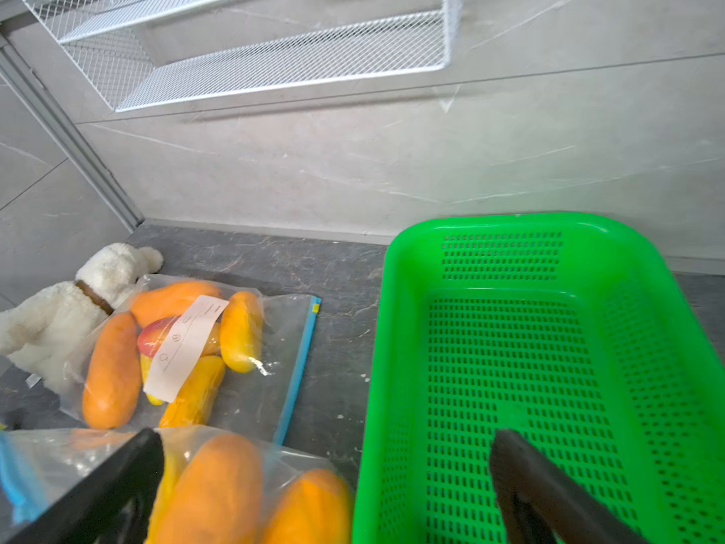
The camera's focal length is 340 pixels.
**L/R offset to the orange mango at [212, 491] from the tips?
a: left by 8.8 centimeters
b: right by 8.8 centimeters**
a: left by 8.8 centimeters

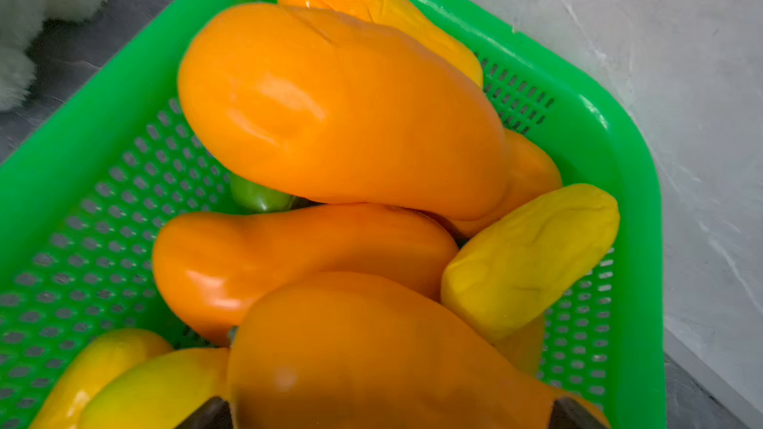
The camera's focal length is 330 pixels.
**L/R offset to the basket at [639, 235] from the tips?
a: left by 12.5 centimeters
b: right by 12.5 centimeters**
b: right by 12.5 centimeters

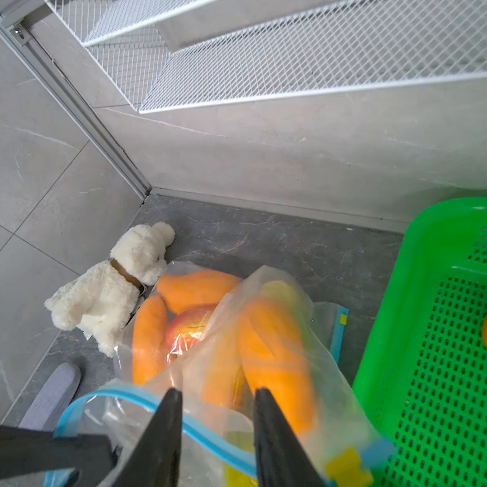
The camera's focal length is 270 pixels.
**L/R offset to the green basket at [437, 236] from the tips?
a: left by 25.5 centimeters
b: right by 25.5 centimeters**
b: right by 25.5 centimeters

